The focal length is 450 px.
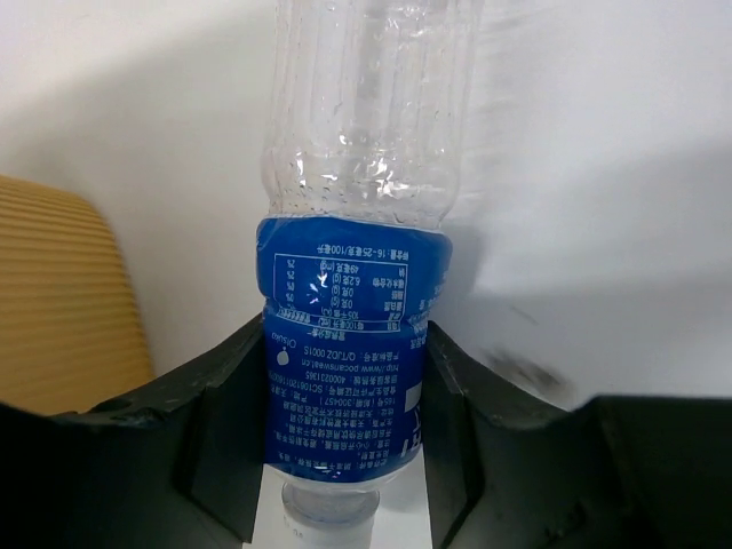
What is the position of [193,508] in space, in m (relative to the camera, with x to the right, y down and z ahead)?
(-0.029, 0.039, 0.076)

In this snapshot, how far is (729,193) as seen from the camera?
0.464ft

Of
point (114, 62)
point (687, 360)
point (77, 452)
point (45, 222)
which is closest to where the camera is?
point (77, 452)

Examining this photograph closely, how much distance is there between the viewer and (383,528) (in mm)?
184

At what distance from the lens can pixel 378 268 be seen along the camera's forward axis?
0.11 meters

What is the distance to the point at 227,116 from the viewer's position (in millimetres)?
208

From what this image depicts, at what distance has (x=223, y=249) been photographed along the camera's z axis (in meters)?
0.21

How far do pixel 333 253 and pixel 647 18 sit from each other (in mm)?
136

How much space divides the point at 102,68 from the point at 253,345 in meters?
0.21

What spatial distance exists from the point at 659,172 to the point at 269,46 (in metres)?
0.17

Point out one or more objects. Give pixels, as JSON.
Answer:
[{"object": "clear plastic bottle", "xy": [357, 160]}]

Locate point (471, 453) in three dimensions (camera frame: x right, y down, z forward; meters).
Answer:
(0.017, 0.028, 0.071)

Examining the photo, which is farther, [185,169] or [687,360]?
[185,169]

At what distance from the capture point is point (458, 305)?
0.17 meters

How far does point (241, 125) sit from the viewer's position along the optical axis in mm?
205

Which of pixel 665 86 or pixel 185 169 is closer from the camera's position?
pixel 665 86

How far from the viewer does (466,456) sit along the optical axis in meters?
0.07

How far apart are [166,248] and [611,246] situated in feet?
0.64
